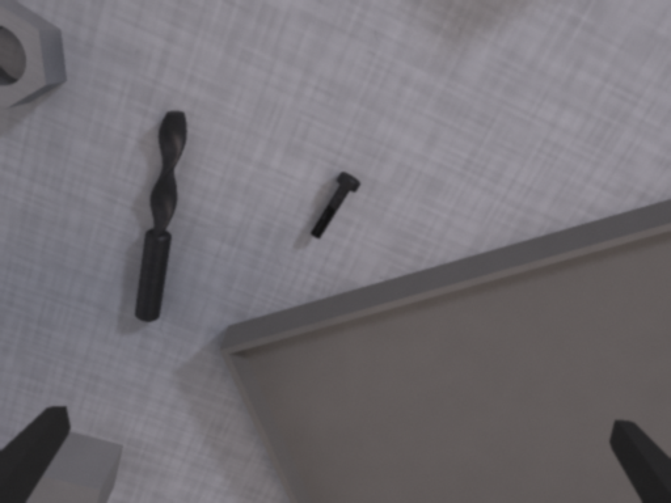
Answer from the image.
1. Estimate depth: the tray seen at [472, 373]. Use millimetres.
approx. 260 millimeters
2. Is the cube seen at [80, 472] at less than 100 millimeters from the camera? Return a boolean.
false
3. Say the depth of the bolt seen at [336, 202]. Use millimetres.
approx. 225 millimeters
4. Please determine how far apart the bolt seen at [336, 202] and the tray seen at [472, 373] are. Use millimetres.
approx. 106 millimeters
